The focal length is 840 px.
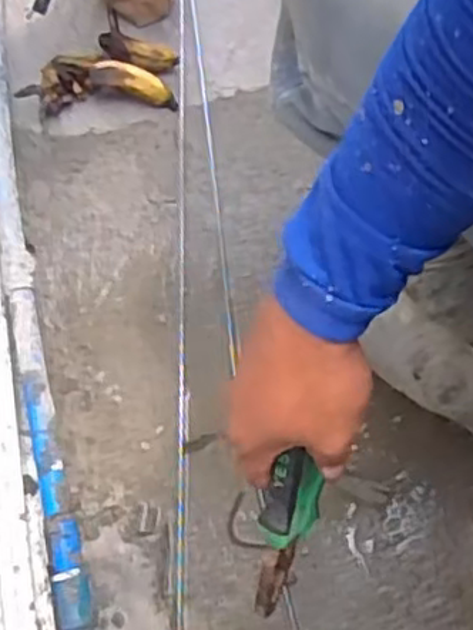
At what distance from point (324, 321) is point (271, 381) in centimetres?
4.9

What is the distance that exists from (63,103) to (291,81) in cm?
47.4

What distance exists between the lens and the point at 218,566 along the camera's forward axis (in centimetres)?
78.1

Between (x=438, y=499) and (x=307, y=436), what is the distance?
13.95 inches

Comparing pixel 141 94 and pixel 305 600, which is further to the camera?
pixel 141 94

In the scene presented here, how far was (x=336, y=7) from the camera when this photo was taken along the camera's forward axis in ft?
1.483

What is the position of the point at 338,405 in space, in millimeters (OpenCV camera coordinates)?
(55, 47, 455)

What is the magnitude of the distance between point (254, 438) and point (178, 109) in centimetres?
55.6

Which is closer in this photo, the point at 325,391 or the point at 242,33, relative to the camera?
the point at 325,391

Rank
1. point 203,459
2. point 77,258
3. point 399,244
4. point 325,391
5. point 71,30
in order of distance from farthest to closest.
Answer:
point 71,30, point 77,258, point 203,459, point 325,391, point 399,244

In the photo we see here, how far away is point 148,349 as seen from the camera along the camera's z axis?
85.5 cm

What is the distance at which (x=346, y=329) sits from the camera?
0.432m

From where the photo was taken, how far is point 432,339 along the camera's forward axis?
685mm

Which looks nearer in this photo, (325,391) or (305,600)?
(325,391)

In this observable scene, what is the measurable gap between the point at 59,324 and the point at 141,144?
0.726ft

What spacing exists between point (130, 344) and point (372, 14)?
487mm

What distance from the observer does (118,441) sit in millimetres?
825

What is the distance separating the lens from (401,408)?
2.631ft

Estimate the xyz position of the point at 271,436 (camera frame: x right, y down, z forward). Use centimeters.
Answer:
(2.0, 6.5, 47.0)

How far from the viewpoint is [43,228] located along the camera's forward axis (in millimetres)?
907

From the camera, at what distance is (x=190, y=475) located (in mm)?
804

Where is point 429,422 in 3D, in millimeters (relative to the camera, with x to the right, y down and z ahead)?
(182, 100, 798)

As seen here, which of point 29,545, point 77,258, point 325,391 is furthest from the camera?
point 77,258
